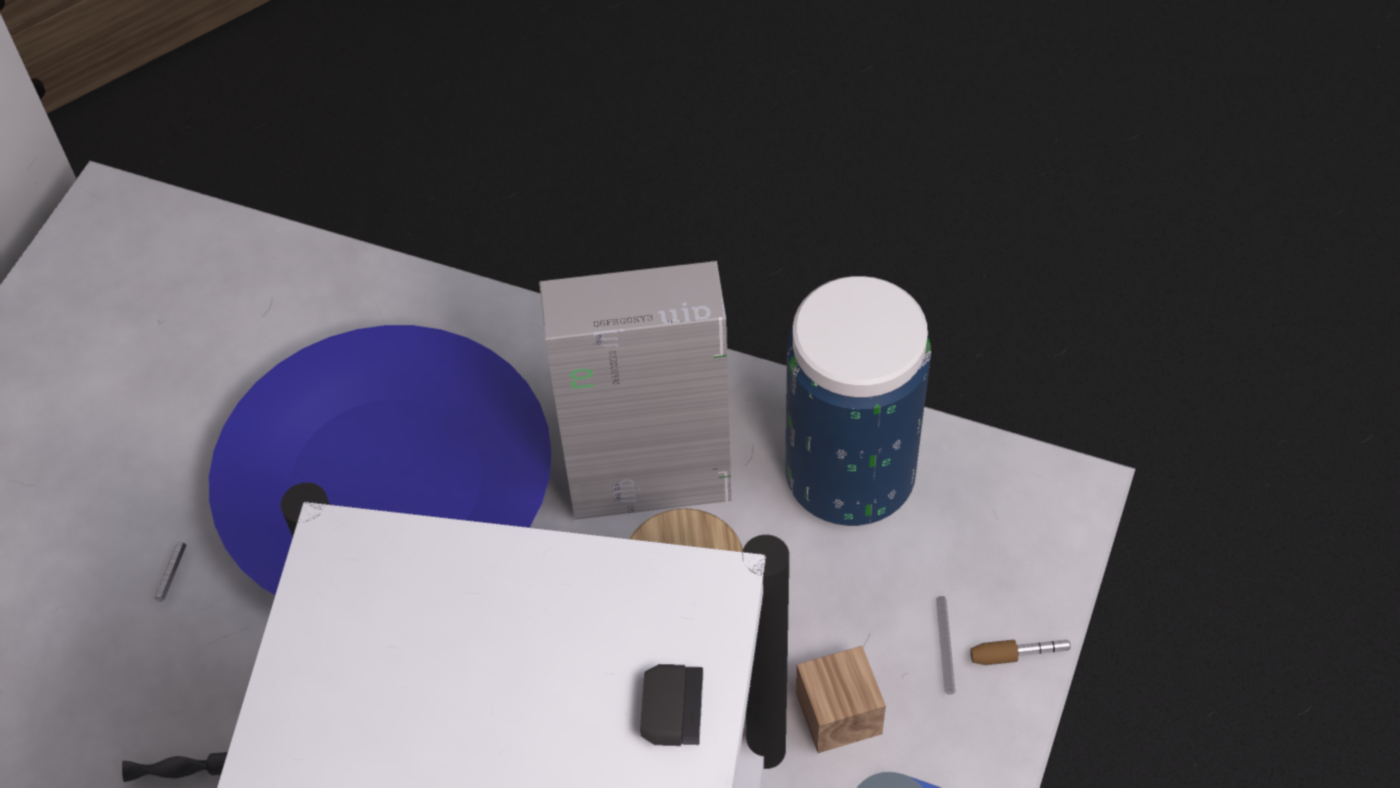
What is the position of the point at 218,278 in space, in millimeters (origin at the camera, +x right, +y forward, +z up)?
(-307, 1225, 74)

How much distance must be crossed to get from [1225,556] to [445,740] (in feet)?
3.953

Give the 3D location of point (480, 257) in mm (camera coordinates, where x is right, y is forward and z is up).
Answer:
(-237, 2078, 148)

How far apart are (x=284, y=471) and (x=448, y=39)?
3.995 ft

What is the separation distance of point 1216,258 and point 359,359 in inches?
45.97

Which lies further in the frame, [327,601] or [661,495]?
[661,495]

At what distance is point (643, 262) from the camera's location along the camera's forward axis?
6.784 ft

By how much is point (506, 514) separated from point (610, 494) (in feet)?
0.202

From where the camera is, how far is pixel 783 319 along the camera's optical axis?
2.020 metres

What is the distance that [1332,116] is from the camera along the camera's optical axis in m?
2.154

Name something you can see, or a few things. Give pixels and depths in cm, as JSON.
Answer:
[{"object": "box", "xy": [640, 387], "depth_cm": 101.3}]

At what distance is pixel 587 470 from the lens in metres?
1.074

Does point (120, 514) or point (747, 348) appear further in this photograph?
point (747, 348)

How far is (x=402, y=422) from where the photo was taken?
115.5 cm

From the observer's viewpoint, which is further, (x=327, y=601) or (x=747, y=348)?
(x=747, y=348)

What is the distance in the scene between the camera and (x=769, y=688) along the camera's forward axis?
0.946 meters

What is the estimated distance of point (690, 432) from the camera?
3.461 feet

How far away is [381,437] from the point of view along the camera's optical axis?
1.149 m
